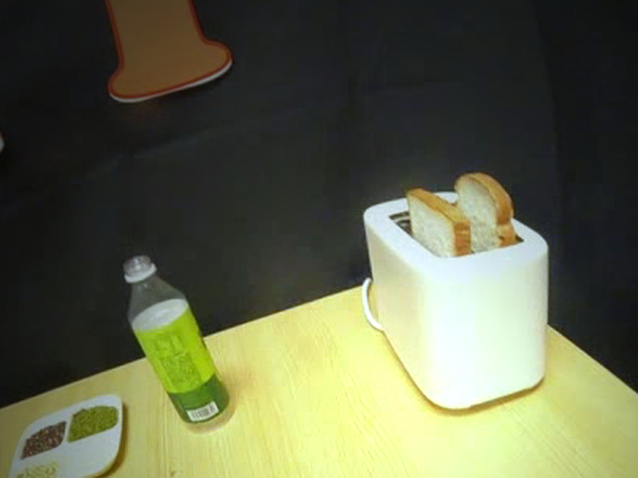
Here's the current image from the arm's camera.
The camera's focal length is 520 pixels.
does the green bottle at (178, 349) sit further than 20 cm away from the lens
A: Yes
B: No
A: Yes
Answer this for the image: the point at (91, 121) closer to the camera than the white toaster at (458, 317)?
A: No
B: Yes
A: No
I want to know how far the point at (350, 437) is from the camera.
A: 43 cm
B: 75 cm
A: 43 cm
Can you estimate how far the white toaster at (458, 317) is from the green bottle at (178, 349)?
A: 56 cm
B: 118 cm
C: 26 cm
C: 26 cm
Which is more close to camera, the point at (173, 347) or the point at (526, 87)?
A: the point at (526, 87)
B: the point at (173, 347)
B: the point at (173, 347)
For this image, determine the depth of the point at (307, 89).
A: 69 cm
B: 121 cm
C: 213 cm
A: 69 cm
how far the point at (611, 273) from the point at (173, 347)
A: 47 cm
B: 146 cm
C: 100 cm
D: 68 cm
D: 68 cm
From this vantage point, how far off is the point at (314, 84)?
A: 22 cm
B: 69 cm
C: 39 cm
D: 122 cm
B: 69 cm
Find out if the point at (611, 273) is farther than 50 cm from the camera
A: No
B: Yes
B: Yes
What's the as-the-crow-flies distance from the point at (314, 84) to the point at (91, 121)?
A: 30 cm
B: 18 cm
A: 30 cm
